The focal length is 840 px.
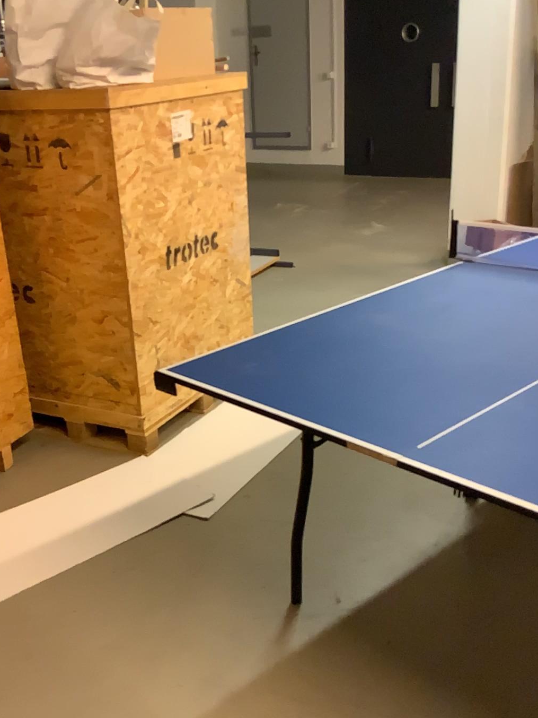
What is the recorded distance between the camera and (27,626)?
2.33 metres

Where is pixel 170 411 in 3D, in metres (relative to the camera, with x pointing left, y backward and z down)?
(0.41, -3.50, 0.22)

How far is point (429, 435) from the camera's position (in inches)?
66.0

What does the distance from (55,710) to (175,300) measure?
179 centimetres

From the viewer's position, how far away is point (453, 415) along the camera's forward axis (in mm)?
1754

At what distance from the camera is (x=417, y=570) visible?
252 cm

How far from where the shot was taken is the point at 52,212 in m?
3.15

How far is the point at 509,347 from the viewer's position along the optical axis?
2.13 metres

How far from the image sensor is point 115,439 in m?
3.45

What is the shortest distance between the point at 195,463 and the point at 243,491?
270mm

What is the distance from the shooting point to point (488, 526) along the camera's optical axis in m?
2.74

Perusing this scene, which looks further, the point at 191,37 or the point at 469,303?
the point at 191,37

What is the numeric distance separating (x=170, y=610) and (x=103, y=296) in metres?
1.29

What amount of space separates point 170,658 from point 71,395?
4.82 ft

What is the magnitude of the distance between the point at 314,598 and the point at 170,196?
167 centimetres

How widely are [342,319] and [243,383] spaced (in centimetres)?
49

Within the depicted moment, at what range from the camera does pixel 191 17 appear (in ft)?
11.1

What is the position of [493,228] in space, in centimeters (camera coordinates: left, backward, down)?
(-79, -299, -46)

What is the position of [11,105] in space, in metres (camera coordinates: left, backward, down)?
(0.93, -3.04, -0.92)
